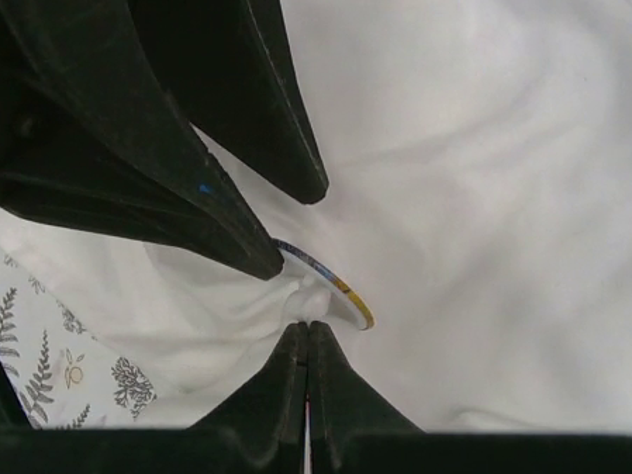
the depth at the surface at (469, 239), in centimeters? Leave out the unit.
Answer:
20.0
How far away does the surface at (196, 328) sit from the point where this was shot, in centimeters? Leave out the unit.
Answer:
23.6
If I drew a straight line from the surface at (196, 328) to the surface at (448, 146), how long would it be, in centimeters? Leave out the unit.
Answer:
12.7
